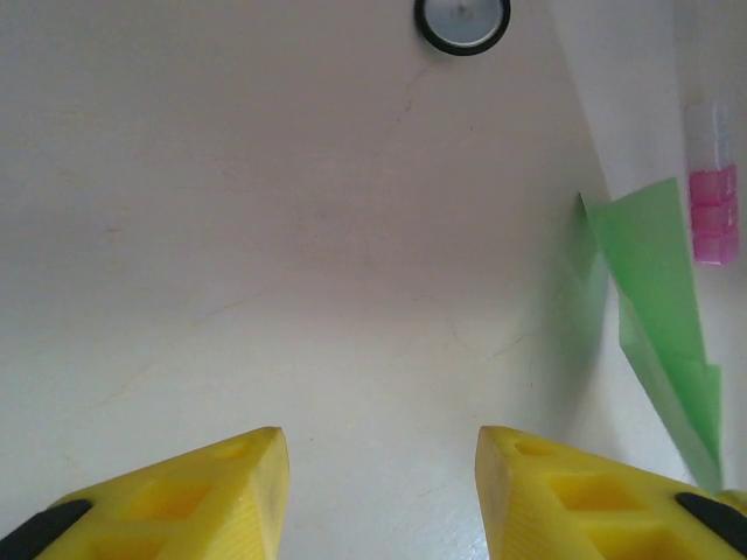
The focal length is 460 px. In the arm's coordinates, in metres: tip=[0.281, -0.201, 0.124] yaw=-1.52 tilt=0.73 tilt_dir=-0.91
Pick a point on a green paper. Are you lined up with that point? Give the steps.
Green paper: at (639, 230)
Going straight down, the gripper lands at: (218, 357)
Gap right in the image: about 0.252 m
Gap up in the image: about 0.052 m
Image right, in the arm's axes = (cos(yaw), sin(yaw)) = (cos(-1.52), sin(-1.52)) = (0.051, -0.999)
Image up, in the arm's axes = (-sin(yaw), cos(yaw)) = (0.999, 0.051)
Move = gap right * image right + gap up * image up = 0.252 * (0.051, -0.999) + 0.052 * (0.999, 0.051) = (0.065, -0.249) m
Target = tip + move = (0.281, -0.201) + (0.065, -0.249) = (0.346, -0.450) m
Length of the move = sqrt(0.065^2 + (-0.249)^2) = 0.257 m
Lined up (within 0.02 m)? 0.257 >= 0.02, so no
